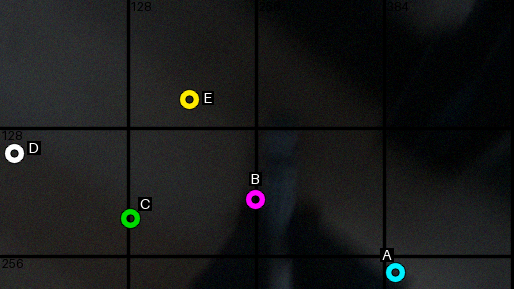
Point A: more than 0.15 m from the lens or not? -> No
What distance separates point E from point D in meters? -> 0.052 m
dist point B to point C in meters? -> 0.037 m
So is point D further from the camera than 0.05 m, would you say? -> Yes
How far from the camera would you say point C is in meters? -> 0.105 m
